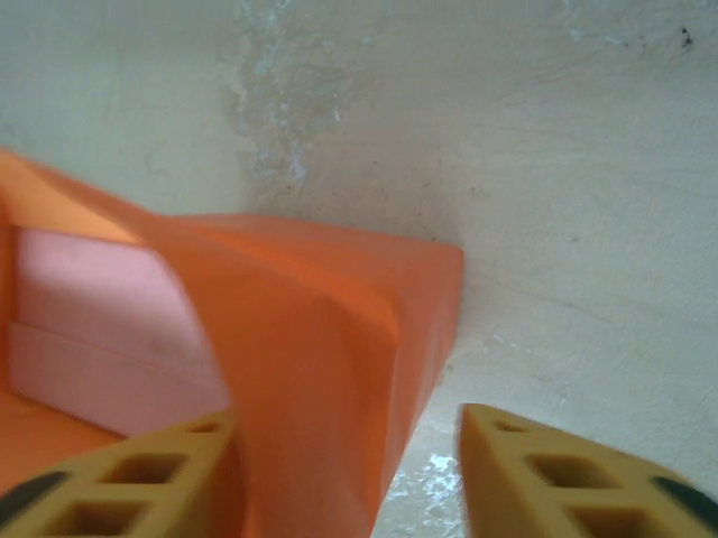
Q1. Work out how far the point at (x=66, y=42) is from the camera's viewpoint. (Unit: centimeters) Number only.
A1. 34.7

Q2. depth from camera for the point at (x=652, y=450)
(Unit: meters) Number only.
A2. 0.232

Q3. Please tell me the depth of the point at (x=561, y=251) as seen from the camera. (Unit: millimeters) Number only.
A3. 238

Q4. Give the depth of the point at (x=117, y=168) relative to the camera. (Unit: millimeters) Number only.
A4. 341

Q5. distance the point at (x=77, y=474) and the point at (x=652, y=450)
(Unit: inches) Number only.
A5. 10.5

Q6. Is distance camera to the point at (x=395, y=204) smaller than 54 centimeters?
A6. Yes

